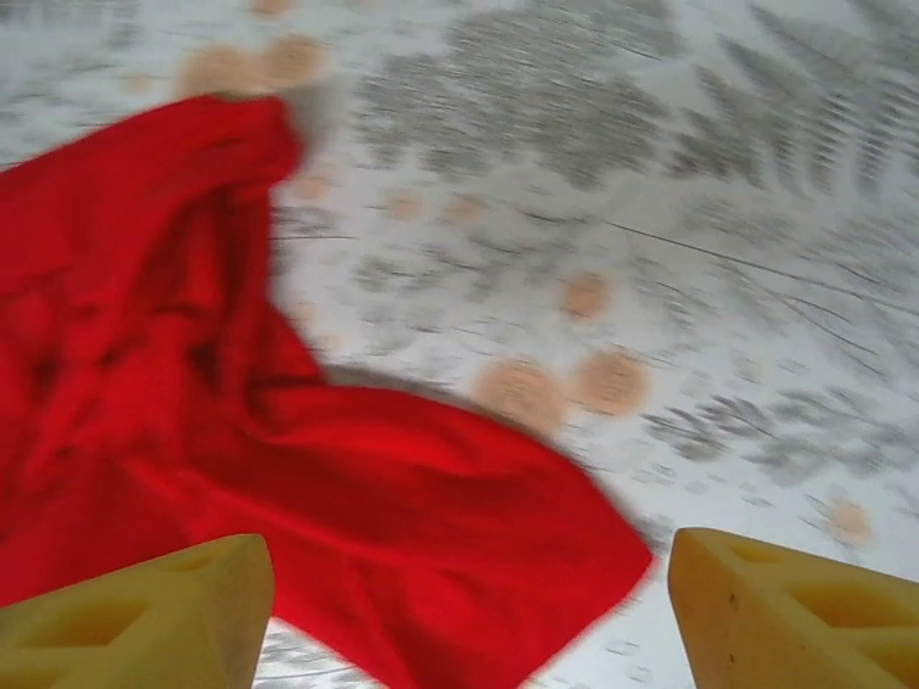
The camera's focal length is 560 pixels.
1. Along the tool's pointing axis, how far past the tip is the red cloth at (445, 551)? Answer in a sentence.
The gripper's remaining advance to be level with the red cloth at (445, 551) is 0.092 m.
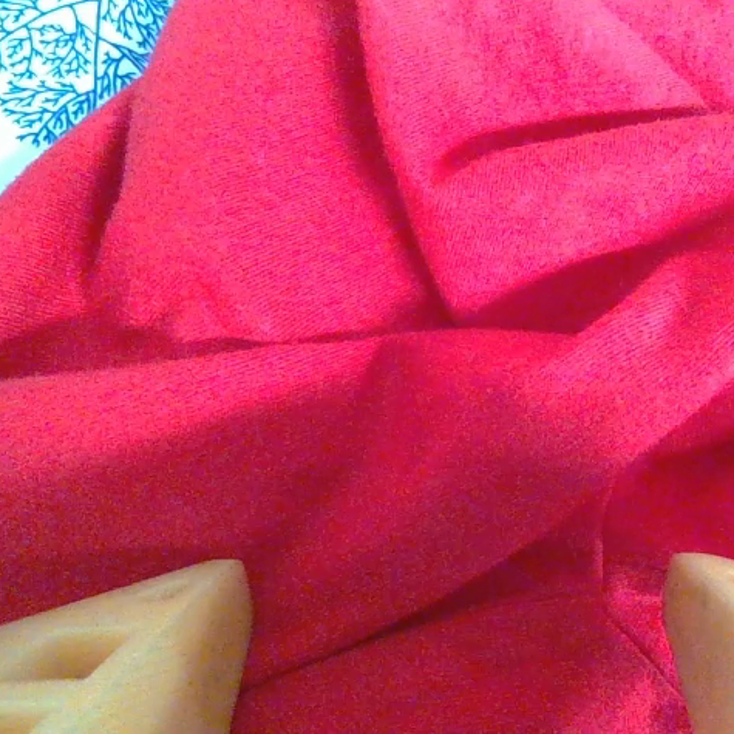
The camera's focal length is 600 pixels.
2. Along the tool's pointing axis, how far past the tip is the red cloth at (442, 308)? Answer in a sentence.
The gripper's remaining advance to be level with the red cloth at (442, 308) is 0.038 m.
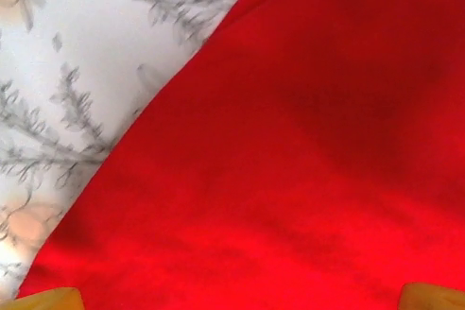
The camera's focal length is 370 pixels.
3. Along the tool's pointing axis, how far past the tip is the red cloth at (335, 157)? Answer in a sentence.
The gripper's remaining advance to be level with the red cloth at (335, 157) is 0.038 m.
